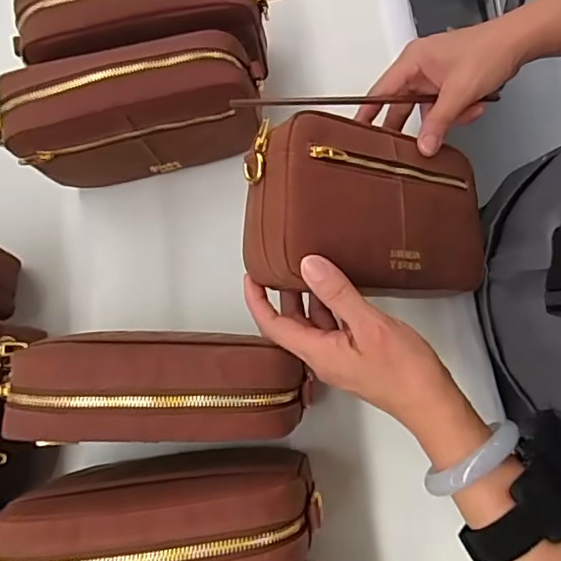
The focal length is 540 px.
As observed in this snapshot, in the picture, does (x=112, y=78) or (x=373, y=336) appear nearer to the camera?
(x=373, y=336)

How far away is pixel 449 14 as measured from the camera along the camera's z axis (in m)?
1.448

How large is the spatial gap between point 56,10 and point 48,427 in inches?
11.94

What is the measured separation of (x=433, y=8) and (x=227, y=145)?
49.66 inches

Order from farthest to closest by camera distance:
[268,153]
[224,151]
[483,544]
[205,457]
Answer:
[224,151], [205,457], [268,153], [483,544]

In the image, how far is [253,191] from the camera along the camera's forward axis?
36.8cm

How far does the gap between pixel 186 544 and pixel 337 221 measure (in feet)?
0.693

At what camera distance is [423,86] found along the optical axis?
0.417 m

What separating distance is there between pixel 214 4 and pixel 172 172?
0.540 ft

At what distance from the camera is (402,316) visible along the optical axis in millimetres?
450

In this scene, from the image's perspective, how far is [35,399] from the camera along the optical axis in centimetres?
37.4

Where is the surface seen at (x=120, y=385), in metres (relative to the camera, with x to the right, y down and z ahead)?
(-0.095, 0.061, 0.363)

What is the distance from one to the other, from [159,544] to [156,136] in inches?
11.43

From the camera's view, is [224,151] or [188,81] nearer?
[188,81]

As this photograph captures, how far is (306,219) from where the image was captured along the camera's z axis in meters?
0.350

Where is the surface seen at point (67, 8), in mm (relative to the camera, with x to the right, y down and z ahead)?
(-162, -213, 419)

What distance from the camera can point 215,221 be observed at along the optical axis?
20.76 inches

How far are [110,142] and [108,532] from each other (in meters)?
0.274

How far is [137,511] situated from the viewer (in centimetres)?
35.9

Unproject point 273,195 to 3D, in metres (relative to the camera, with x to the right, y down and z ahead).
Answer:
(-0.003, -0.058, 0.353)

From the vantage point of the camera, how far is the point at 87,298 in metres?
0.530

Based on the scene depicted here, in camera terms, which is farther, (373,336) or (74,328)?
(74,328)

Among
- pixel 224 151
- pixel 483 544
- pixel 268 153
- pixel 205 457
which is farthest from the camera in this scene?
pixel 224 151
